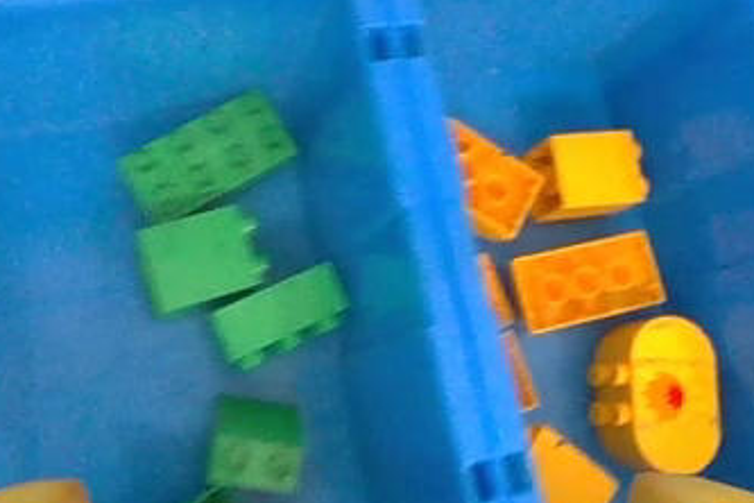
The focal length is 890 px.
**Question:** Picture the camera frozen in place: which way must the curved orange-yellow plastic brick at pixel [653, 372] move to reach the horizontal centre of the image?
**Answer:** Left

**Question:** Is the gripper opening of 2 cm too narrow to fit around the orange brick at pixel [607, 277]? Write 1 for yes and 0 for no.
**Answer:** 1

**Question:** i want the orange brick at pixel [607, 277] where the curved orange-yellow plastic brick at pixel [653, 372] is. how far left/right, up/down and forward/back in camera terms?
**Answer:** Right 1.4 cm, down 3.7 cm, back 1.6 cm

